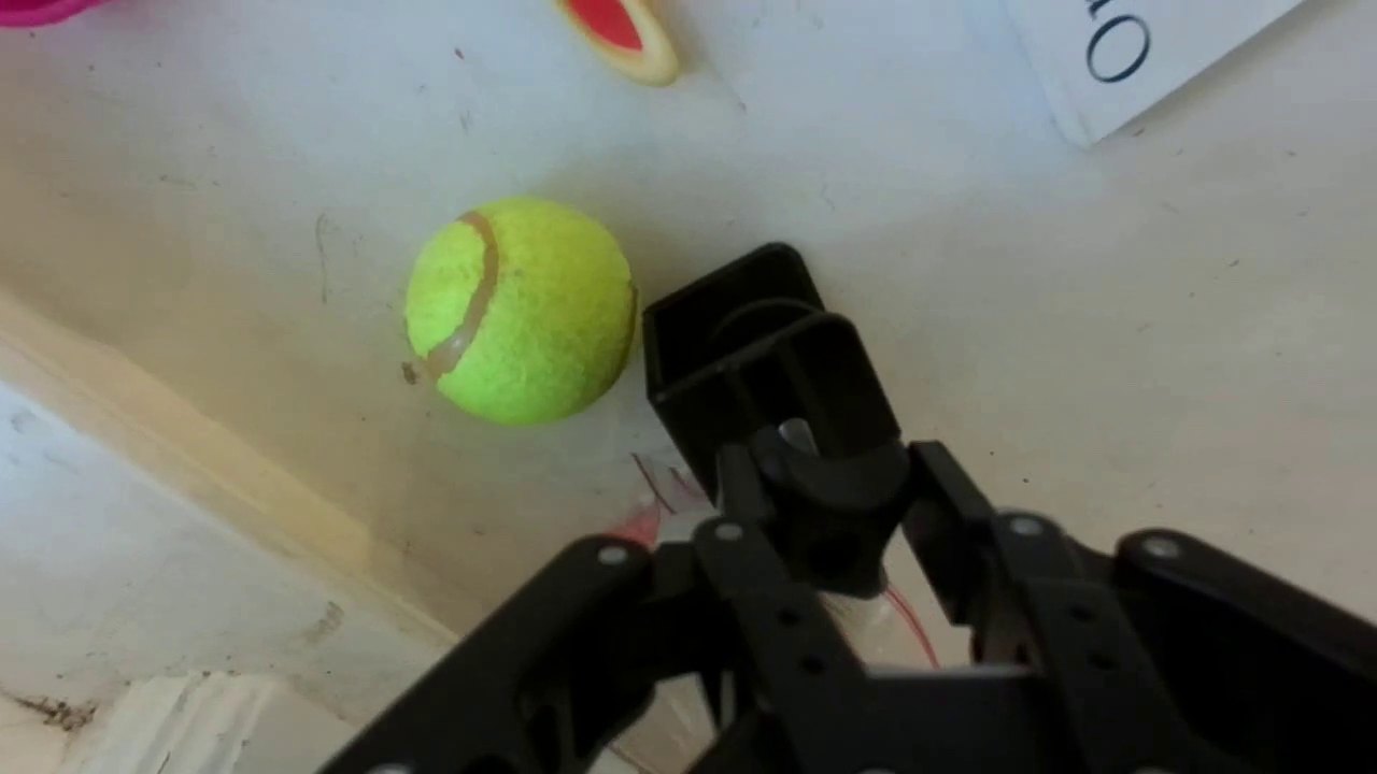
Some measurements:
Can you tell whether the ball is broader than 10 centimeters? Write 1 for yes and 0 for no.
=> 0
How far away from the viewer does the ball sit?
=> 19.0 centimeters.
